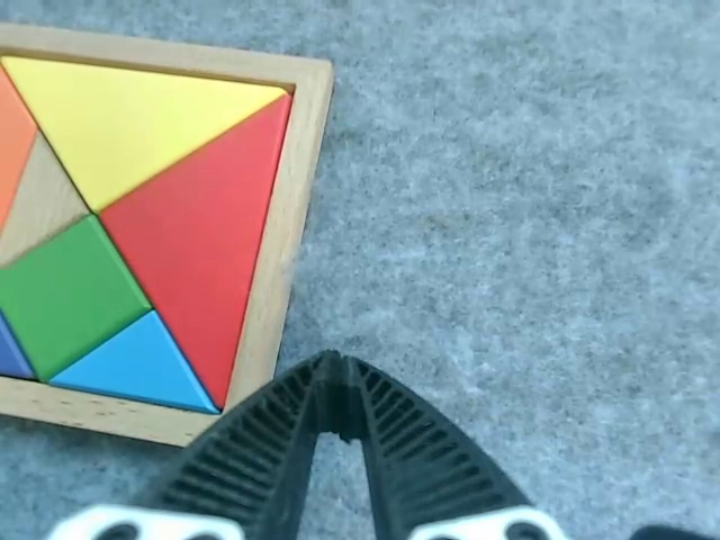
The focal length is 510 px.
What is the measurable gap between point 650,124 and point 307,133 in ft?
0.349

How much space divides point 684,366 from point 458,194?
7.9cm

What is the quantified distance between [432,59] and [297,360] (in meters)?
0.106

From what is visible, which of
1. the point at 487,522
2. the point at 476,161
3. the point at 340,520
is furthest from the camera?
the point at 476,161

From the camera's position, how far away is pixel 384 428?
0.306 ft

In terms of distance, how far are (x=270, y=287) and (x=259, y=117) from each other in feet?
0.172

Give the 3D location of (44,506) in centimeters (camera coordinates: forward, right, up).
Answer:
(13.5, -8.8, -6.3)

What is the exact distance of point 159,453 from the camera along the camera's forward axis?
138mm

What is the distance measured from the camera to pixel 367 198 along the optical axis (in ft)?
0.508

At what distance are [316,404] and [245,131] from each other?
0.088 meters

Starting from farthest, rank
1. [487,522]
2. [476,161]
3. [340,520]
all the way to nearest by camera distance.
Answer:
1. [476,161]
2. [340,520]
3. [487,522]

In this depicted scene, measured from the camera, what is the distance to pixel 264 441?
3.51 inches

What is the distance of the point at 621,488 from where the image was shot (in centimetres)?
13.3

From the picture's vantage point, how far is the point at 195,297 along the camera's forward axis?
5.51 inches

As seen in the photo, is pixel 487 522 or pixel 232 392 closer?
pixel 487 522

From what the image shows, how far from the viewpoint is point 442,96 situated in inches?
6.41

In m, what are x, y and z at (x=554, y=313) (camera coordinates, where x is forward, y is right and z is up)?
(0.145, 0.052, -0.012)

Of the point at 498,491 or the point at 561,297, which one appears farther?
the point at 561,297

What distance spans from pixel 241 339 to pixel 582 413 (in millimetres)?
94

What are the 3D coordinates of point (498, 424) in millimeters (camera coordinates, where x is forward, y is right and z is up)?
(138, 34, -42)

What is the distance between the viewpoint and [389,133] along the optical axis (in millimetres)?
160

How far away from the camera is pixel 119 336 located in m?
0.137

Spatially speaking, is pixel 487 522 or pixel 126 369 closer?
pixel 487 522
